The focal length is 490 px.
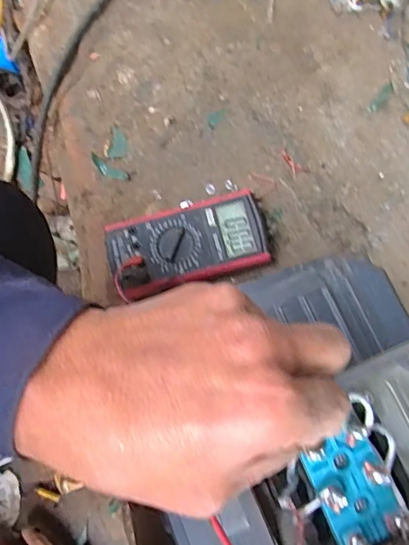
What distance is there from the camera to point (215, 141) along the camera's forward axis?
2.048 ft

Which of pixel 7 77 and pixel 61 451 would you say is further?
pixel 7 77

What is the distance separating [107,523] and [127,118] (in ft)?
1.812

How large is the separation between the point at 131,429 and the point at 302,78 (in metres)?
0.585

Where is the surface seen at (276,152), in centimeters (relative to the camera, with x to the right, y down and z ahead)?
(9.2, -15.4, 61.2)

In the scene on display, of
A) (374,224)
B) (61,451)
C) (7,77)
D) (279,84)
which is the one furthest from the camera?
(7,77)

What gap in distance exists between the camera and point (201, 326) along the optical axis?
0.616 feet

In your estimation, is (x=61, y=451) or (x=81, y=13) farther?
(x=81, y=13)

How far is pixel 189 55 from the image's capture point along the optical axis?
0.651 metres

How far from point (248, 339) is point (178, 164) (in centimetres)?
46.9

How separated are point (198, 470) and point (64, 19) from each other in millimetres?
713

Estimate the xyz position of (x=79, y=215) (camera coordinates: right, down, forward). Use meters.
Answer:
(-0.167, -0.077, 0.661)

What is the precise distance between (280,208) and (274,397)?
0.448 meters

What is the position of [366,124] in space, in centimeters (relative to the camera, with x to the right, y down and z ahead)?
(20.9, -19.0, 61.0)

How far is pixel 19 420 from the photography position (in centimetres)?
17.6

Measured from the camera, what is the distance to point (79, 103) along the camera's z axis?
663mm

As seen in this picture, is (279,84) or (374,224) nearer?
(374,224)

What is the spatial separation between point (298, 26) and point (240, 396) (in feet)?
2.022

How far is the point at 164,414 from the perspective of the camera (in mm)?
169

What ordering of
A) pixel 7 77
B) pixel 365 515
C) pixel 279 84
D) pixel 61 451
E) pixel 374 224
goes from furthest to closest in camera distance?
pixel 7 77
pixel 279 84
pixel 374 224
pixel 365 515
pixel 61 451

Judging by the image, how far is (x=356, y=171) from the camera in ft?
1.964

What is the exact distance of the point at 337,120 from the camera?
619mm

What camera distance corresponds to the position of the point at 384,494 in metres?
0.268
